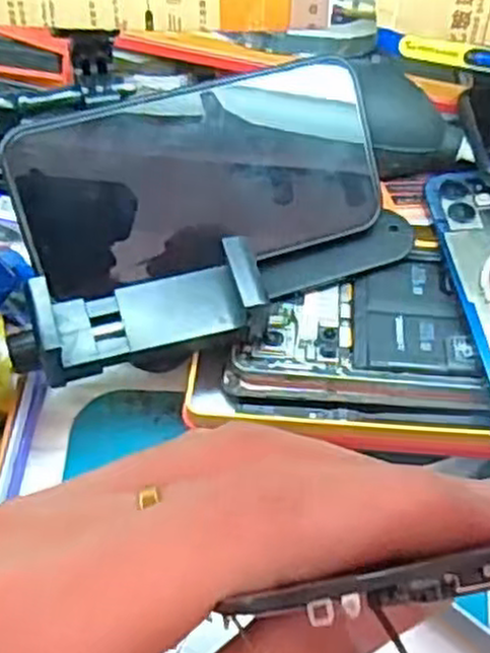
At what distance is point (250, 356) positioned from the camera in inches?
12.11

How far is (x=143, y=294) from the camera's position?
298 millimetres

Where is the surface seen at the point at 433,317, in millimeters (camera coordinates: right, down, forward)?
(78, -3, 319)

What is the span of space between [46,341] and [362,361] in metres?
0.12

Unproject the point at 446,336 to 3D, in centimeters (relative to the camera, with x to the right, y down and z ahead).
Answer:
(8.2, 0.4, 31.2)

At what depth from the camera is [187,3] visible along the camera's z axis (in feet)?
0.72

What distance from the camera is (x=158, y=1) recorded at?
0.723 feet

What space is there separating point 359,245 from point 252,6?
0.14 m

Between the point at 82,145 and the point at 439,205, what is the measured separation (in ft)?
0.51

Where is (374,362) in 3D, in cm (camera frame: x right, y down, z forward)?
(5.1, 1.4, 30.3)

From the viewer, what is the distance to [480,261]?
324mm

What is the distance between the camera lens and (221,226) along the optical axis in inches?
12.57

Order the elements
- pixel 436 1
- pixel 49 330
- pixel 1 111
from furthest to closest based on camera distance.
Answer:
pixel 1 111, pixel 49 330, pixel 436 1

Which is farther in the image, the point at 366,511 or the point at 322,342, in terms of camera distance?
the point at 322,342

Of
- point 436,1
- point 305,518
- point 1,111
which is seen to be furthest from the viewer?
point 1,111

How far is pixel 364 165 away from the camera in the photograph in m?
0.33

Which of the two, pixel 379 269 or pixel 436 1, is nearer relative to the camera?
pixel 436 1

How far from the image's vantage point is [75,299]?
30.3 cm

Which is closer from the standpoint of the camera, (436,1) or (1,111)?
(436,1)

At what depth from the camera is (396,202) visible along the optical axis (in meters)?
0.36

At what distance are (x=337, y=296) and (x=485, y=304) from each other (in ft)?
0.20

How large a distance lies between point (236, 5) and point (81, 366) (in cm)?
13.6

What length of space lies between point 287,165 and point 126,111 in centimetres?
6.8
